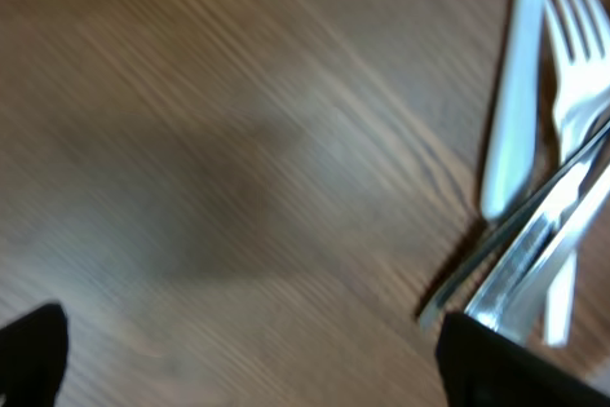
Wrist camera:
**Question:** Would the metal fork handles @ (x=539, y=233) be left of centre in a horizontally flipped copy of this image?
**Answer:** Yes.

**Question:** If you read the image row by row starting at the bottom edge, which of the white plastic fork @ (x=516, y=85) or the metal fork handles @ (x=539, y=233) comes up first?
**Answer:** The metal fork handles.

